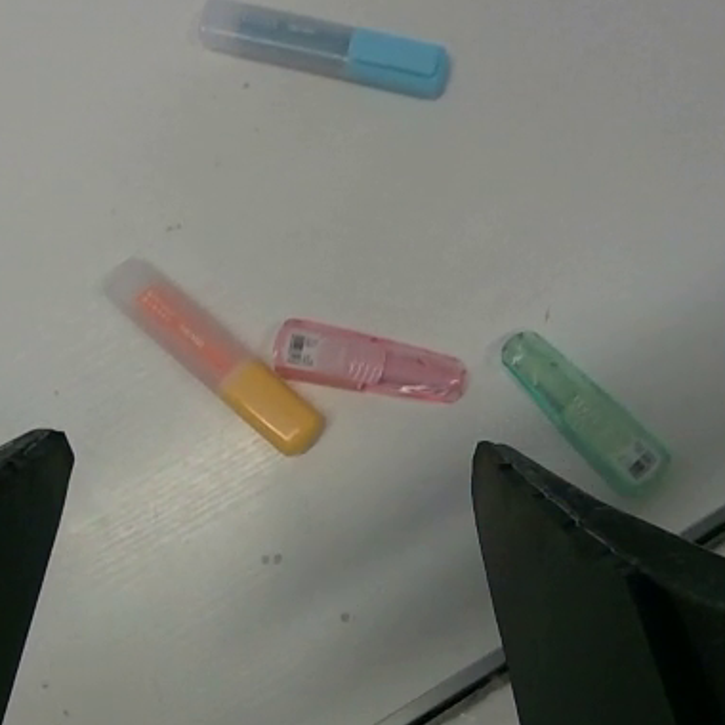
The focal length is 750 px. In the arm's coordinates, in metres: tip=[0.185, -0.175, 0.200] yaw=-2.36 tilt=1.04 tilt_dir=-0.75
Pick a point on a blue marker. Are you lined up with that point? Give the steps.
Blue marker: at (332, 50)
Going straight down, the gripper lands at: (307, 471)
Offset right in the image ~ 0.011 m
Offset up in the image ~ 0.192 m
Image right, in the arm's axes = (cos(yaw), sin(yaw)) = (cos(-2.36), sin(-2.36)) = (-0.710, -0.704)
Image up, in the arm's axes = (-sin(yaw), cos(yaw)) = (0.704, -0.710)
Move = offset right * image right + offset up * image up = 0.011 * (-0.710, -0.704) + 0.192 * (0.704, -0.710) = (0.127, -0.144) m
New position = tip + move = (0.185, -0.175) + (0.127, -0.144) = (0.312, -0.319) m
Length of the move = sqrt(0.127**2 + (-0.144)**2) = 0.192 m
Lined up (within 0.02 m)? 0.192 >= 0.02, so no
